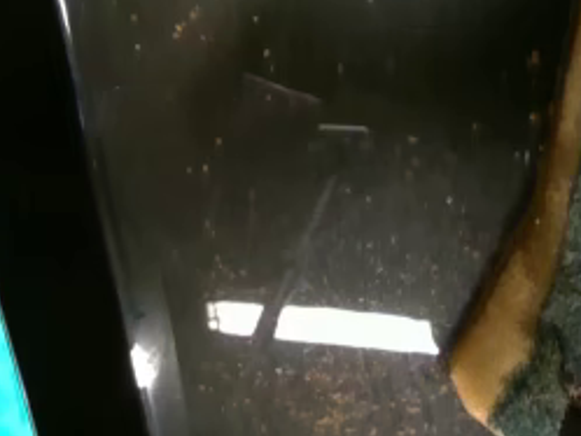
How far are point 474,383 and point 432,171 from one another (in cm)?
4.3

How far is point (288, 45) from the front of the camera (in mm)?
157

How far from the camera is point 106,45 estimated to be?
0.17 m

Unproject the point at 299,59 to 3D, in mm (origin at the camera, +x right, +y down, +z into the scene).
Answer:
(2, -33, 158)

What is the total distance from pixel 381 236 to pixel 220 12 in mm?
60

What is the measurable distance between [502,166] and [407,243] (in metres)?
0.03

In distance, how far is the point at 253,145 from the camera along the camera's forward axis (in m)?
0.17

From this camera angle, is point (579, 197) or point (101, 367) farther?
point (101, 367)

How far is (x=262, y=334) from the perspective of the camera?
192 mm

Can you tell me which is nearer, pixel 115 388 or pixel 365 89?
pixel 365 89

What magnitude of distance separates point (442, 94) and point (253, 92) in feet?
0.13

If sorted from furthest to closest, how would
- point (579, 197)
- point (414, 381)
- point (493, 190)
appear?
point (414, 381)
point (493, 190)
point (579, 197)

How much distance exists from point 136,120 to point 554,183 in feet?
0.29

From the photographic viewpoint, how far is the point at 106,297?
192 millimetres

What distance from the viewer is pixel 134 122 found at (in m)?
0.17

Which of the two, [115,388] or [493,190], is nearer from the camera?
[493,190]

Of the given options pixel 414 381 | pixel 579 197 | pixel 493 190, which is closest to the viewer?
pixel 579 197

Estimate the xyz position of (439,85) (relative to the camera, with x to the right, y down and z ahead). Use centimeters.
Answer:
(2.9, -2.7, 15.4)

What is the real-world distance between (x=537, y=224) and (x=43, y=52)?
0.11 metres

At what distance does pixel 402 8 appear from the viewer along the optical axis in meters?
0.15

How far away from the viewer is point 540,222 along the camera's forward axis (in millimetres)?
149

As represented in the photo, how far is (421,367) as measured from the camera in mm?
185

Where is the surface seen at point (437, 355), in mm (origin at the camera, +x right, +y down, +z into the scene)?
(33, 31, 182)
